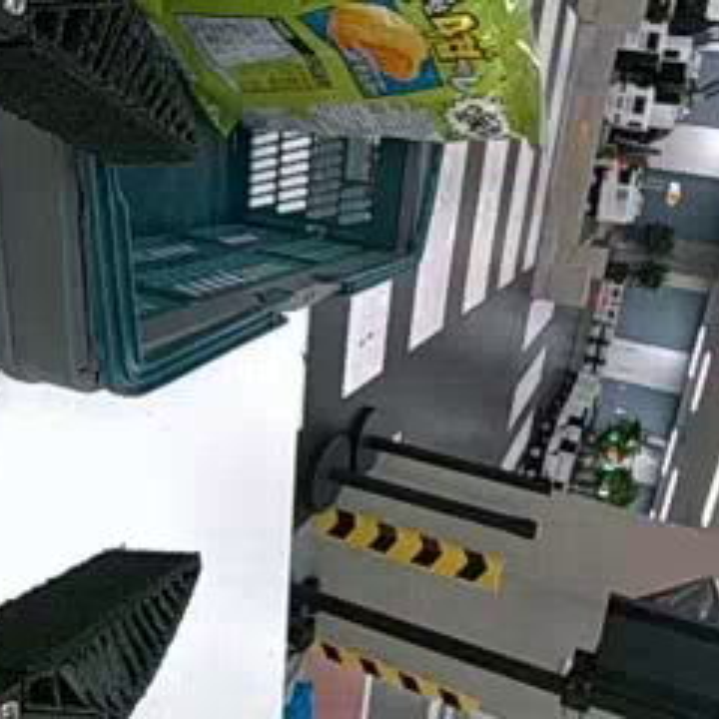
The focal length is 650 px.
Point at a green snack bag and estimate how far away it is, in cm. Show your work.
Position in the image: (396, 67)
Edge pixels: (187, 71), (537, 71)
Apparent size = 537 - 187 = 350 px
Real size ≈ 19.9 cm
Distance from the camera = focal length * real size / apparent size = 650 * 19.9 / 350 = 37.0 cm
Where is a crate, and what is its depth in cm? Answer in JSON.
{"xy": [154, 262], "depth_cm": 35.4}
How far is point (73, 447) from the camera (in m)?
0.411
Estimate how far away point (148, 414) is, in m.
0.470
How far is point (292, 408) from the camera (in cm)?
67.4
